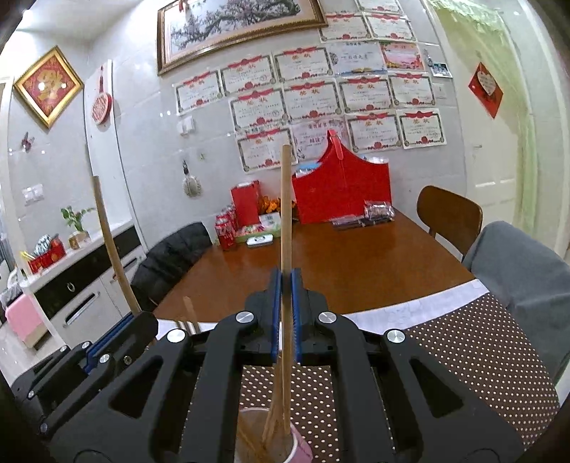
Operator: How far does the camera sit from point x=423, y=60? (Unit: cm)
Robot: The depth is 72.6 cm.
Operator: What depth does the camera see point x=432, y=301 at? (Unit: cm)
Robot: I'd say 35.0 cm.
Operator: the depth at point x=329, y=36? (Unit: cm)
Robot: Maybe 75.1 cm.
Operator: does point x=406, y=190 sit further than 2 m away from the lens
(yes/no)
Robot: No
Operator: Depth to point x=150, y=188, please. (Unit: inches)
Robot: 44.8 in.
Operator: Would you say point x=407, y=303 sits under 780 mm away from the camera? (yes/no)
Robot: Yes
